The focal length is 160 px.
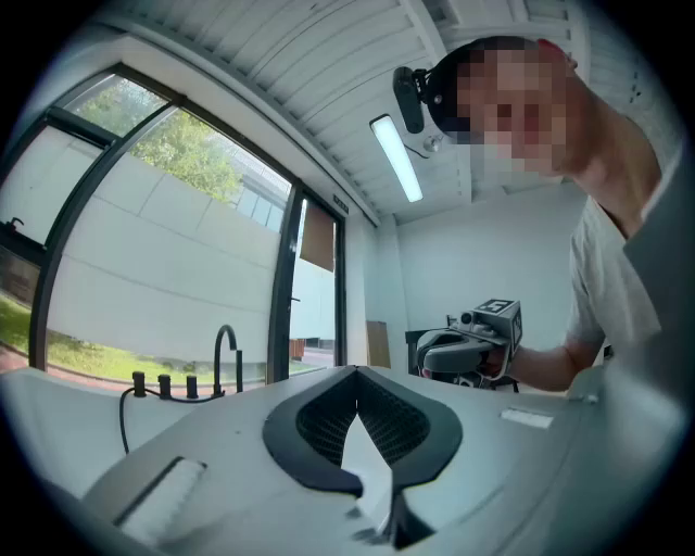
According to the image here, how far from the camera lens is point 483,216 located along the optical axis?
1.94 meters

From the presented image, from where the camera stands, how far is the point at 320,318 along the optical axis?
165.4cm

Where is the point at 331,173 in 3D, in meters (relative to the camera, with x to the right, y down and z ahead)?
(-0.215, -1.254, 1.745)

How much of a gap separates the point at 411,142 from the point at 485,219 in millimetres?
1522

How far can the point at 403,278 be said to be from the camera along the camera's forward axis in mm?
2355

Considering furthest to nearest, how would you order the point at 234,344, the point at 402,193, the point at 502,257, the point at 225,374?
the point at 402,193, the point at 502,257, the point at 225,374, the point at 234,344

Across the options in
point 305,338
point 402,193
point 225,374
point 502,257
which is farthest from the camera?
point 402,193

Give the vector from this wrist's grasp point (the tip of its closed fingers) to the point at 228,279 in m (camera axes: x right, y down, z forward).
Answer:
(-0.863, -0.045, 0.892)

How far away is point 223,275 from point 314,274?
894mm

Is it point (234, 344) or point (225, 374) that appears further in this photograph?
point (225, 374)

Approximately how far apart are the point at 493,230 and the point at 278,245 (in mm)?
2734

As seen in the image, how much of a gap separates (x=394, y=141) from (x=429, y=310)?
1965 mm

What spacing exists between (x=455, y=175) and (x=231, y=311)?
2937 mm

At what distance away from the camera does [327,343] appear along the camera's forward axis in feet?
5.41

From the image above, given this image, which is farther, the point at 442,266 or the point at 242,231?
the point at 442,266

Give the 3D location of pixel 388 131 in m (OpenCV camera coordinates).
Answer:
(0.321, -1.229, 1.081)

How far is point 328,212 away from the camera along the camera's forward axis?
7.051 feet

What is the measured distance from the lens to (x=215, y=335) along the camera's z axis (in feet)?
2.80

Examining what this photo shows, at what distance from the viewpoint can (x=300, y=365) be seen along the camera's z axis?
1308 mm

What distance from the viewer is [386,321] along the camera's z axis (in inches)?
84.85

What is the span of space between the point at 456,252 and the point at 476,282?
1.652 feet

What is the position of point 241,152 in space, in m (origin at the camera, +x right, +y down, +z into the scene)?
(-1.046, -1.220, 1.178)

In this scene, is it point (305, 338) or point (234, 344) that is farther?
point (305, 338)

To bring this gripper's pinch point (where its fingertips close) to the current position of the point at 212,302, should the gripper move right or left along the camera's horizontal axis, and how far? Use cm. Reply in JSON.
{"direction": "left", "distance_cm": 90.7}

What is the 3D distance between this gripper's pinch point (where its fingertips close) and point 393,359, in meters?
2.17

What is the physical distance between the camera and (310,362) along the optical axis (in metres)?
1.41

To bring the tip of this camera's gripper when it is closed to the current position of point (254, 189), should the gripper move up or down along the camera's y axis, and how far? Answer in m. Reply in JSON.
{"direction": "up", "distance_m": 0.879}
